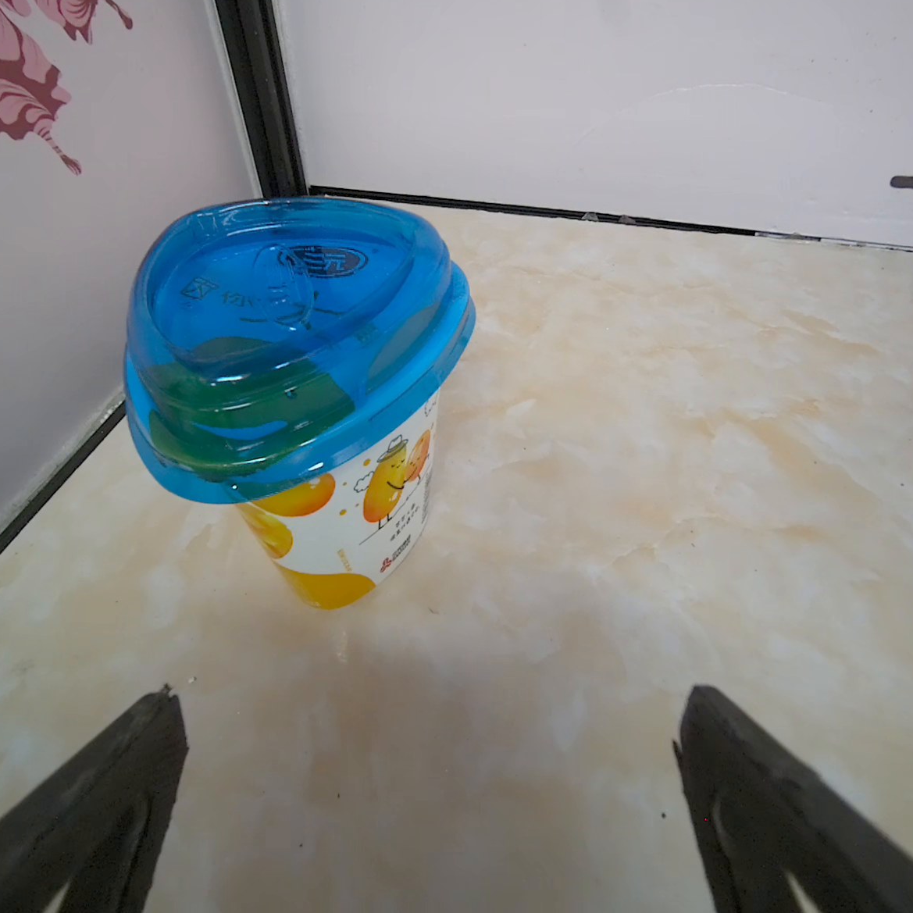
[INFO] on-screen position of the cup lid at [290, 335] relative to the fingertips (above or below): above
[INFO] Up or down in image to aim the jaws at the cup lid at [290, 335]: up
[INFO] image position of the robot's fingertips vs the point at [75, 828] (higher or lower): higher
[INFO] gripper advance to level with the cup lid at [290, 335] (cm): 5.2
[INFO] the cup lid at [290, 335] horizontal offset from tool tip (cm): 2.9 left
